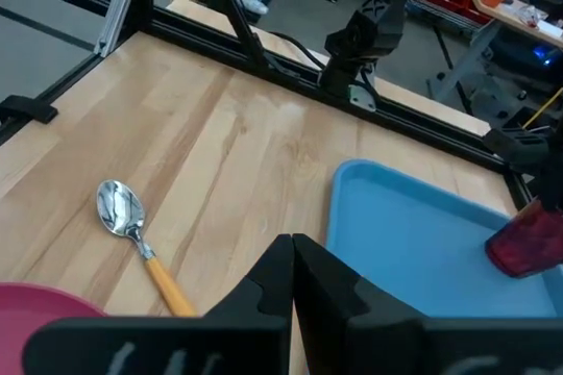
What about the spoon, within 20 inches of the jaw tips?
yes
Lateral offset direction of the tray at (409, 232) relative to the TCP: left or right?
right
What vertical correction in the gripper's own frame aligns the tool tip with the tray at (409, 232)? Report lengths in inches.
6.1 inches down
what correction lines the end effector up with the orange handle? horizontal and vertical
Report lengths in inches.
3.1 inches to the left and 5.7 inches down
